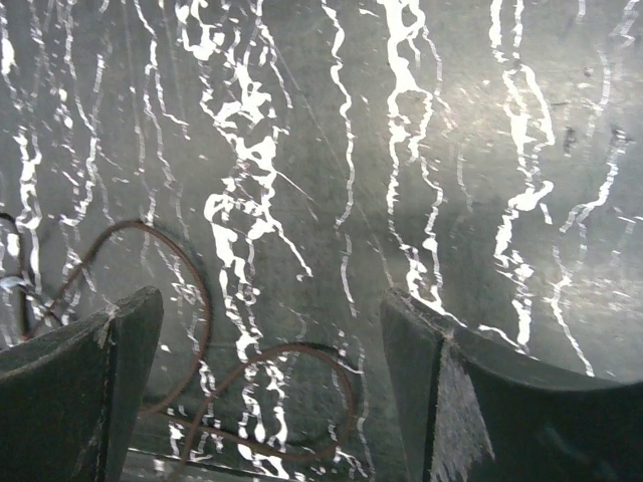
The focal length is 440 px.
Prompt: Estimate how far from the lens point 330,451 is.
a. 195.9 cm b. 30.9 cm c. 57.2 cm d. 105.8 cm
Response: b. 30.9 cm

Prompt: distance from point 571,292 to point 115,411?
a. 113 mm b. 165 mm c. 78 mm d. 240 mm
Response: d. 240 mm

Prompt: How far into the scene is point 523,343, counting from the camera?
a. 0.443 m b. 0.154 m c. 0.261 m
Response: c. 0.261 m

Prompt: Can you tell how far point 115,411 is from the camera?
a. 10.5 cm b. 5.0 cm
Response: a. 10.5 cm

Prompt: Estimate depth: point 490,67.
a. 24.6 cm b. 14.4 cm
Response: a. 24.6 cm

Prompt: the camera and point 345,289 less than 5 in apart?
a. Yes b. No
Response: b. No

